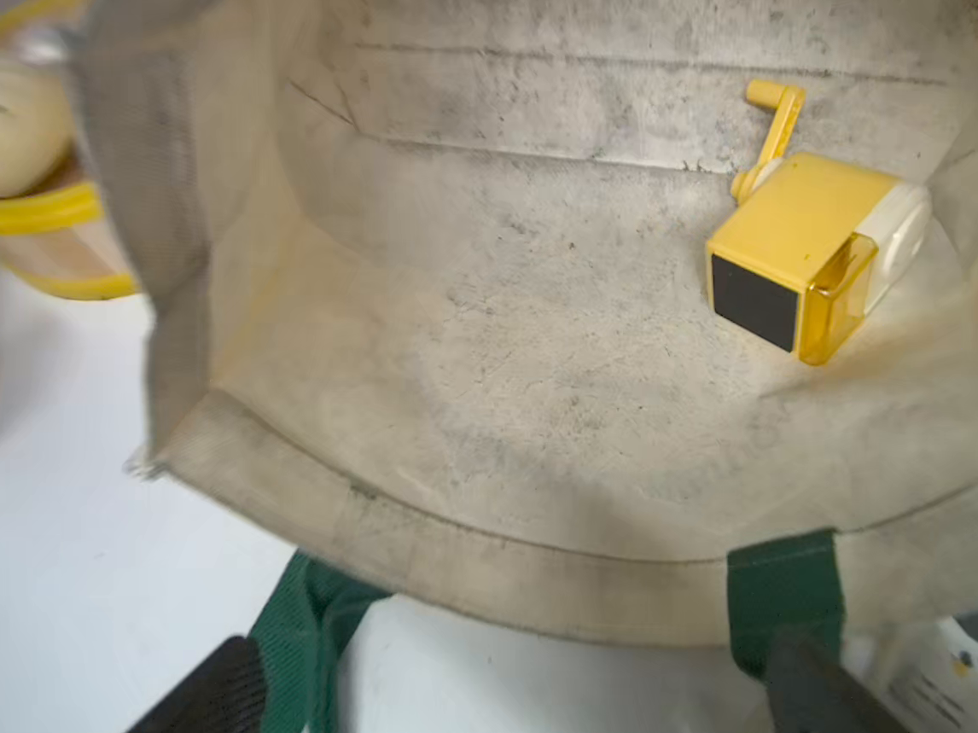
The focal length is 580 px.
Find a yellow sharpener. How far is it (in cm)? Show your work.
Location: (817, 241)
Opposite edges: (732, 186), (898, 278)
Apparent size = sqrt((898 - 732)^2 + (278 - 186)^2) = 190 px
Actual size ≈ 8.4 cm
Distance from the camera = focal length * actual size / apparent size = 580 * 8.4 / 190 = 25.6 cm
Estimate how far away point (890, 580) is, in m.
0.170
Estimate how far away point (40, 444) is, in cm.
26.8
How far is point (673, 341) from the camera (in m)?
0.276
